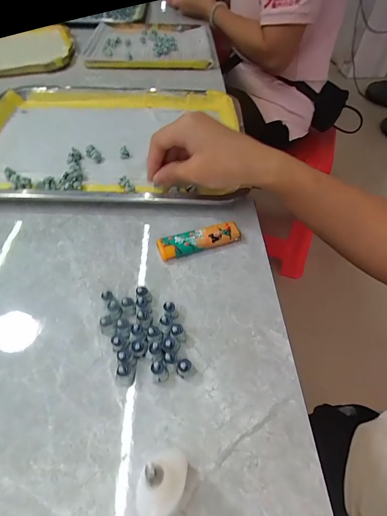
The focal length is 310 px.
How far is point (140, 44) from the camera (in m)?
0.588
